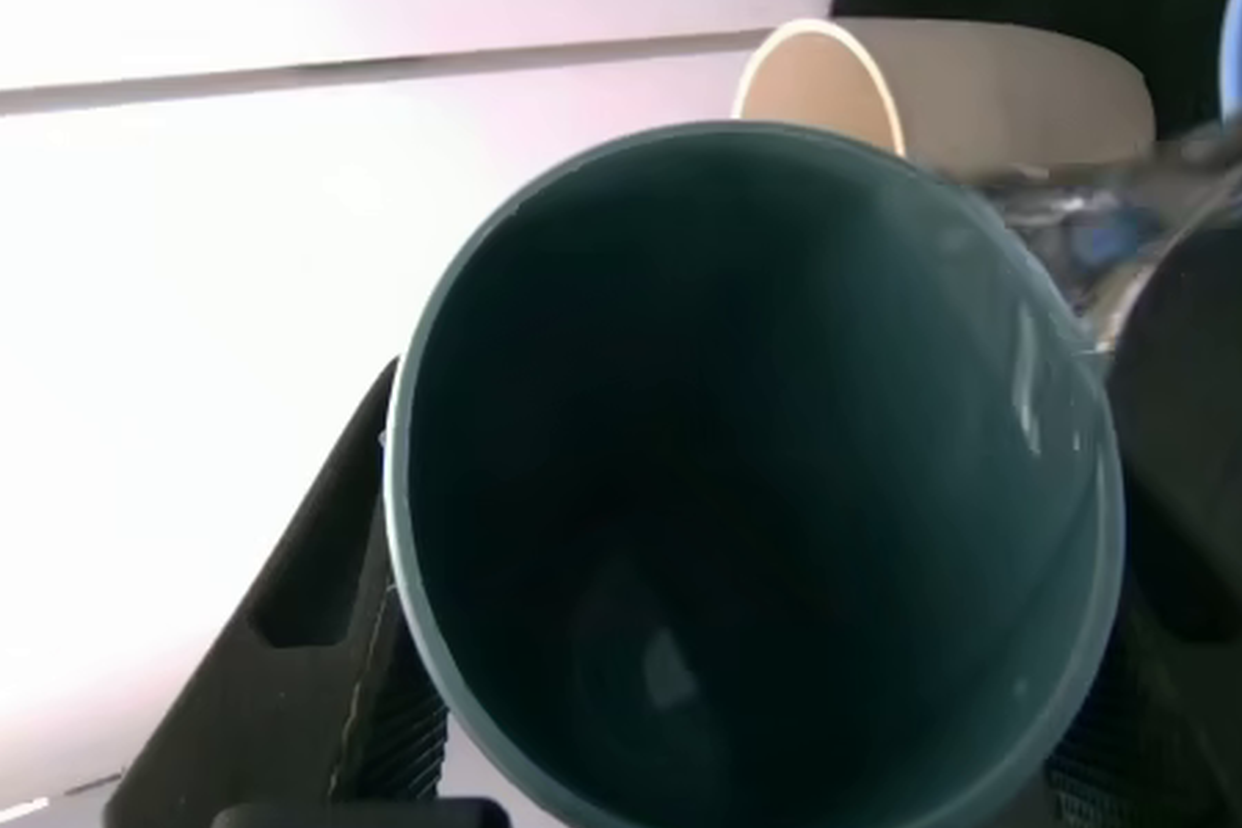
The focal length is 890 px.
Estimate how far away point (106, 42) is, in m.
0.299
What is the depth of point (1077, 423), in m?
0.083
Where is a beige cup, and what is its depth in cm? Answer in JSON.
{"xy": [978, 97], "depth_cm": 21.6}
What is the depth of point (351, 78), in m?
0.334
